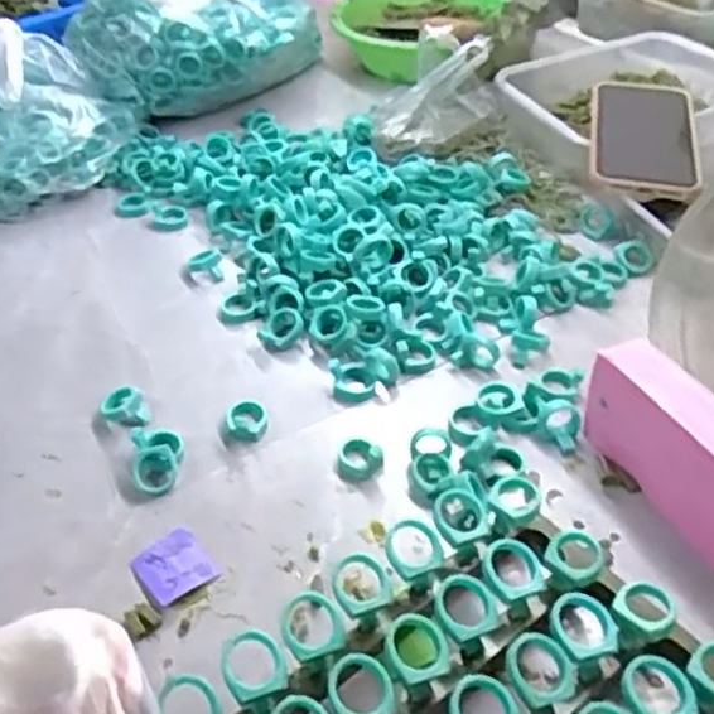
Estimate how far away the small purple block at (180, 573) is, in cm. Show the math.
Edges: (140, 588), (205, 549)
Physical size ≈ 4.2 cm
Apparent size = √((205 - 140)² + (588 - 549)²) = 76 px
Focal length ≈ 840 px
Depth = focal length · physical size / apparent size = 840 · 4.2 / 76 = 46.4 cm
